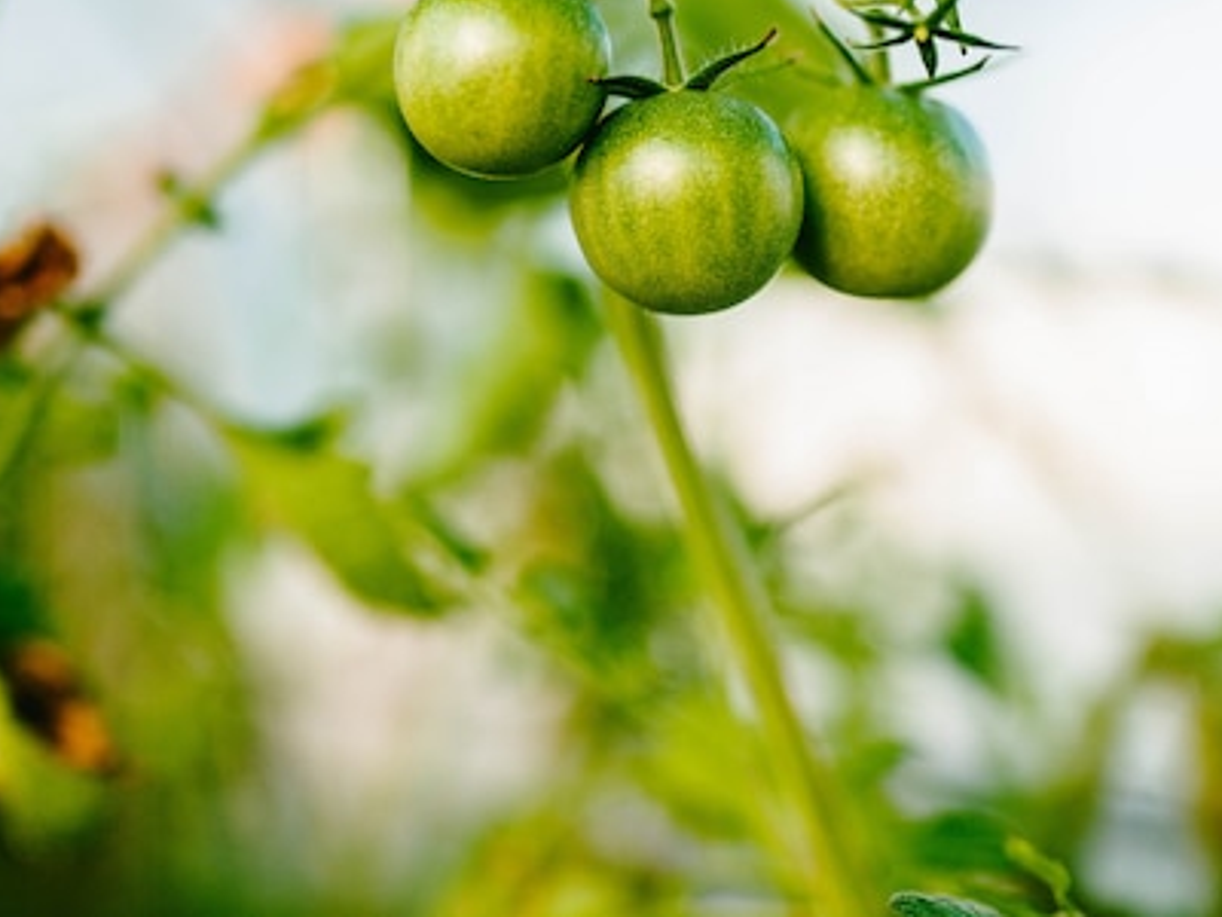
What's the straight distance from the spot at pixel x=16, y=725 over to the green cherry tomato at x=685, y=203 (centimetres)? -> The segment joining the spot at pixel x=16, y=725 and the green cherry tomato at x=685, y=203 has a length of 18.9 cm.
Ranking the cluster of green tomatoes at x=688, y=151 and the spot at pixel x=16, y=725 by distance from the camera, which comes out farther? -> For the cluster of green tomatoes at x=688, y=151 versus the spot at pixel x=16, y=725, the deeper object is the spot at pixel x=16, y=725.
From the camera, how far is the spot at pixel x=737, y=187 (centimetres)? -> Along the camera's viewing axis, the spot at pixel x=737, y=187 is 23.5 cm out.
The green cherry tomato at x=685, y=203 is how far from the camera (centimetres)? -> The green cherry tomato at x=685, y=203 is at a depth of 23.2 cm.
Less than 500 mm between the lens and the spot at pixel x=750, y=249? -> Yes.
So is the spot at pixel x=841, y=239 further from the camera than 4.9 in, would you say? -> Yes.
